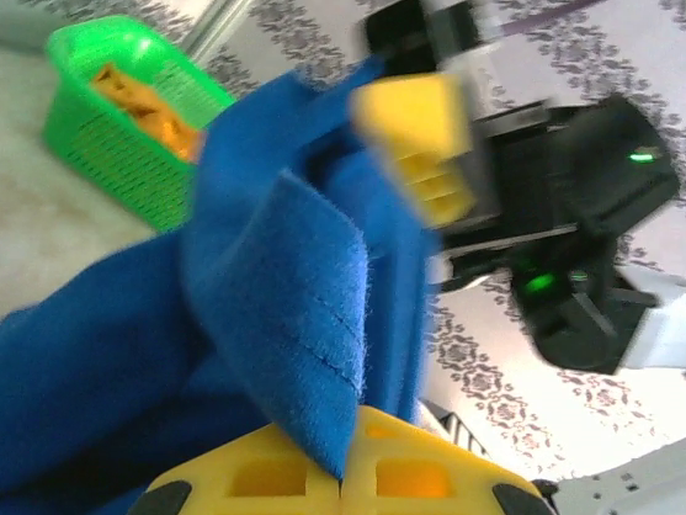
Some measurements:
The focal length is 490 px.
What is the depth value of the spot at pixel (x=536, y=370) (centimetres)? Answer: Maybe 73.9cm.
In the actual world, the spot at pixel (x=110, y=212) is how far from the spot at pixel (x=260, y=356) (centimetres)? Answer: About 45.9cm.
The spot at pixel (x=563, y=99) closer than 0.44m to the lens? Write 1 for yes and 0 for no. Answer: 0
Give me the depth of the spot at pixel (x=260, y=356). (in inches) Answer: About 3.0in.
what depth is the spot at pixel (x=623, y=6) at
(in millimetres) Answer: It's roughly 619mm from the lens.
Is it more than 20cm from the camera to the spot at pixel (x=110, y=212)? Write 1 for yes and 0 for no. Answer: 1
